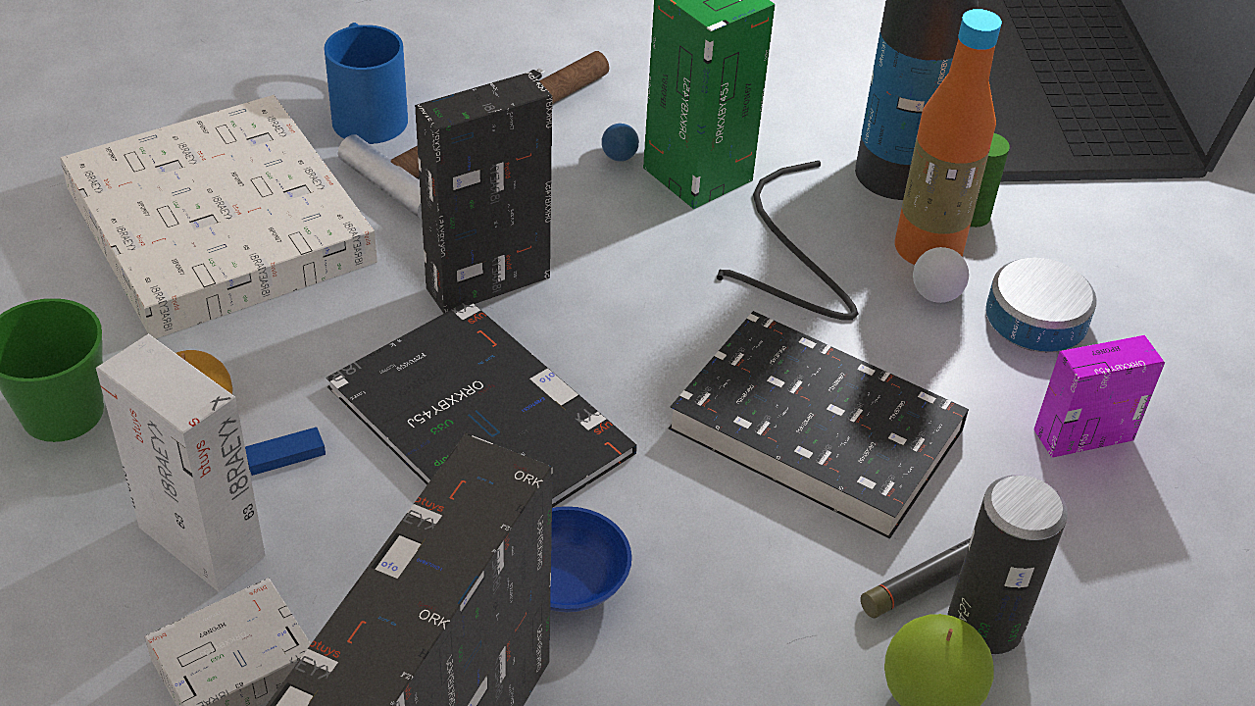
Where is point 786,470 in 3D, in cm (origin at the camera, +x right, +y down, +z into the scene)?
(11.8, 8.7, 118.3)

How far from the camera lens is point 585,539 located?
1137 mm

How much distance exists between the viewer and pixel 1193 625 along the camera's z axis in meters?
1.120

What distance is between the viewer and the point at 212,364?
3.891ft

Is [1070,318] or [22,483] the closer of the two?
[22,483]

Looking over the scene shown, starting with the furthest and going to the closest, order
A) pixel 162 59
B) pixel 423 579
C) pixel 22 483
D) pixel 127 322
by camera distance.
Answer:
1. pixel 162 59
2. pixel 127 322
3. pixel 22 483
4. pixel 423 579

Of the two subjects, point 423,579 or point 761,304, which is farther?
point 761,304

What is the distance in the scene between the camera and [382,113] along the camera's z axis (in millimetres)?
1443

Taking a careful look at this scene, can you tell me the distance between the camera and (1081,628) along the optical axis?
1114mm

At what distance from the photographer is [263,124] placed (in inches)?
55.83

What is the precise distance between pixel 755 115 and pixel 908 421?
0.330 m

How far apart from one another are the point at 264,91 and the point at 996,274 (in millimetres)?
699

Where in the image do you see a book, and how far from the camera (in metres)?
(819, 422), 1.207 metres

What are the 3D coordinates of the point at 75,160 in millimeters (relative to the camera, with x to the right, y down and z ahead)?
(-472, -165, 1371)

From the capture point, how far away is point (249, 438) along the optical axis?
1204 millimetres

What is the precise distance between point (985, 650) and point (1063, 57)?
0.766 m

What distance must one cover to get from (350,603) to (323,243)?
20.25 inches

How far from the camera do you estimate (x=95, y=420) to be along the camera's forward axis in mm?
1203
